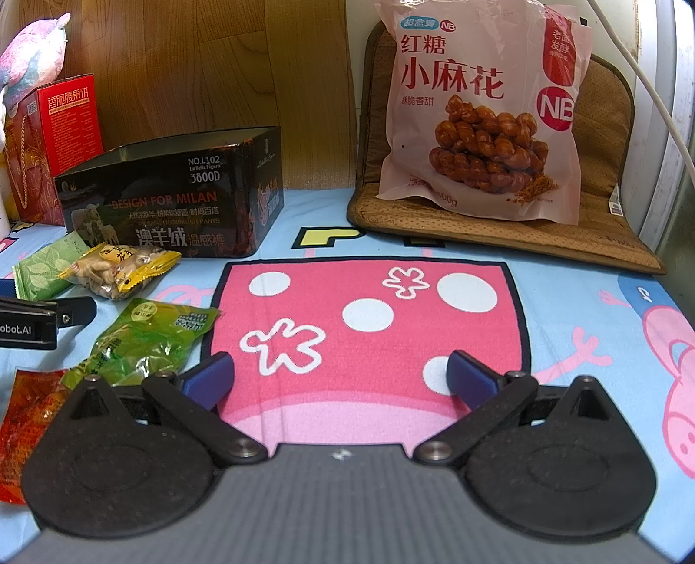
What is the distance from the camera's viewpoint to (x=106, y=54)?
0.303 m

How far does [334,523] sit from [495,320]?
17.4 centimetres

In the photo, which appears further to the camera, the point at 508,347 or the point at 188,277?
the point at 188,277

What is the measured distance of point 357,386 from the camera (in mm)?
148

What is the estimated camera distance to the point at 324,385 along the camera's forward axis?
14.9 centimetres

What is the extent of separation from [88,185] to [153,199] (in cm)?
7.7

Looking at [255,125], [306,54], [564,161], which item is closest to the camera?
[564,161]

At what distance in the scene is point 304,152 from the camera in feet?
1.292

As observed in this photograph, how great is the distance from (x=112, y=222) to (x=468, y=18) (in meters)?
0.381

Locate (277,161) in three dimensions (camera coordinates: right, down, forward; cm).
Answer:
(-6.1, -11.5, 30.1)

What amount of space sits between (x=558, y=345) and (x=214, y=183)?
0.825 ft

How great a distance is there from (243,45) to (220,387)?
37.5 cm

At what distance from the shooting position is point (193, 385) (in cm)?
9.2

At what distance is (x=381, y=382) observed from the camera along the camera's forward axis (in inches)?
5.89

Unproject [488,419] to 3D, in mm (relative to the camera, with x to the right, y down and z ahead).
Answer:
(33, 31, 61)

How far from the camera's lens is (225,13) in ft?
0.891

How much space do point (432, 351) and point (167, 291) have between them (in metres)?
0.179

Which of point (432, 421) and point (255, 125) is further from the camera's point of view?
point (255, 125)

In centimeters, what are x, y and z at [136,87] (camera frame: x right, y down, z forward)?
(-29.4, -27.5, 33.8)

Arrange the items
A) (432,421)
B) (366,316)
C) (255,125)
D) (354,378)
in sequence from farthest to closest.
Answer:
1. (255,125)
2. (366,316)
3. (354,378)
4. (432,421)

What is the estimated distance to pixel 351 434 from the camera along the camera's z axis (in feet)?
0.417

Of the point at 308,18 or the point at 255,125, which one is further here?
the point at 255,125

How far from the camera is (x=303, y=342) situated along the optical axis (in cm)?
17.1
